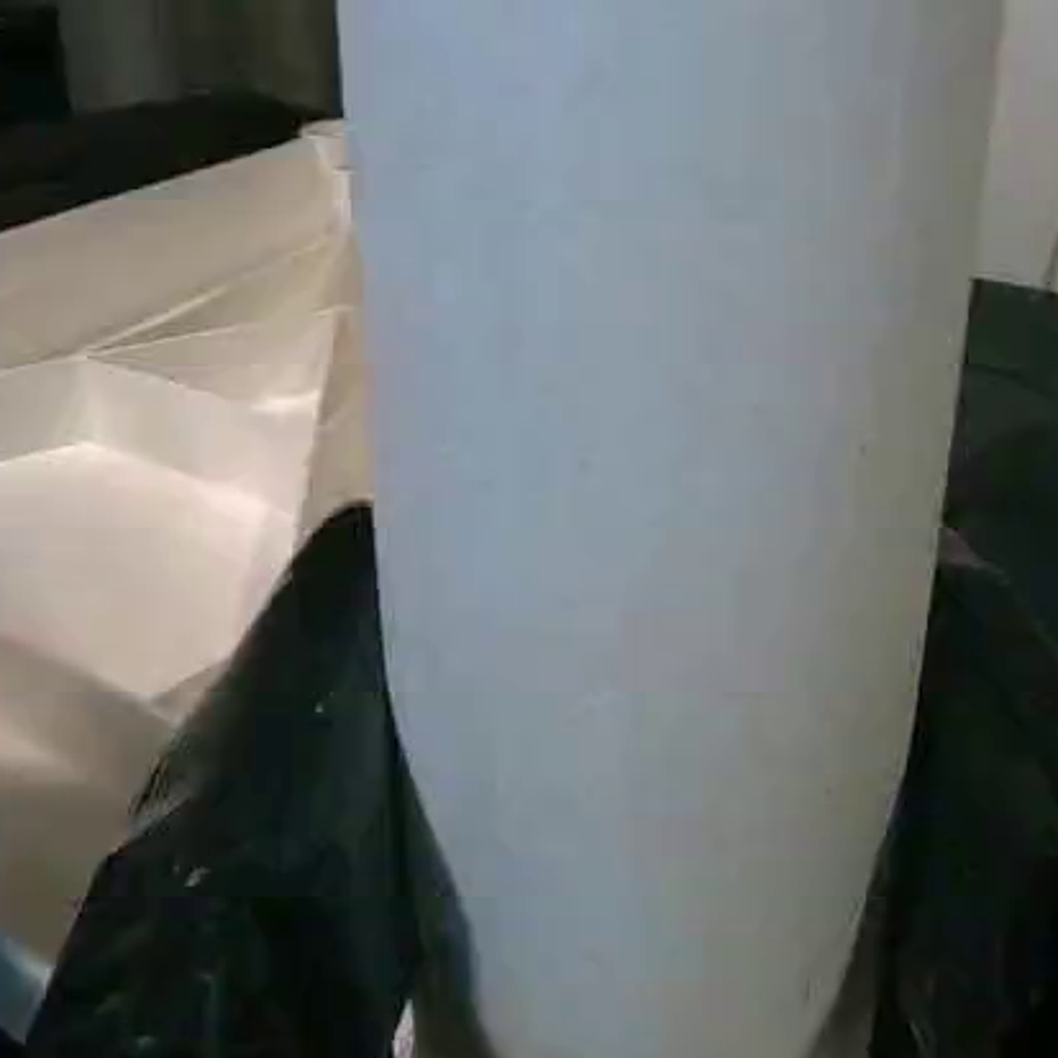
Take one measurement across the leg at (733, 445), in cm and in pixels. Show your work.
Actual span ≈ 3.9 cm
Endpoints: (375, 445), (949, 445)
Span in pixels = 949 - 375 = 574 px
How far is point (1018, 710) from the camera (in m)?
0.068
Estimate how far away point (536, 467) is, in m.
0.060
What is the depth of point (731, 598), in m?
0.062
